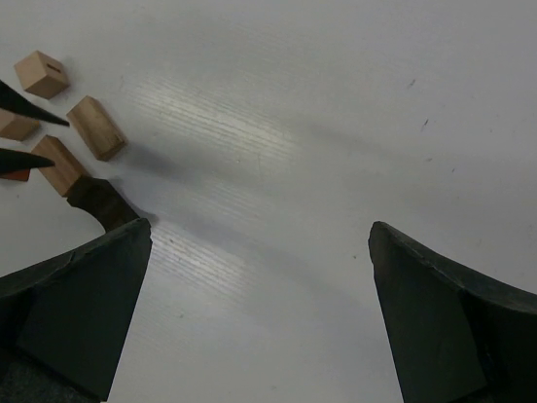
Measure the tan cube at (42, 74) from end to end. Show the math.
Real size ≈ 4.4 cm
Opposite edges: (23, 88), (60, 63)
Size in pixels = √((60 - 23)² + (88 - 63)²) = 45 px
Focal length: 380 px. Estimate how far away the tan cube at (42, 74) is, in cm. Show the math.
Distance from the camera = focal length × real size / size in pixels = 380 × 4.4 / 45 = 37.2 cm
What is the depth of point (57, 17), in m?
0.395
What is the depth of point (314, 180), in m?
0.327
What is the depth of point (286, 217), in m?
0.329
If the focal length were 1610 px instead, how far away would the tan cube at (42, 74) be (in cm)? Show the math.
Distance from the camera = focal length × real size / size in pixels = 1610 × 4.4 / 45 = 157.4 cm
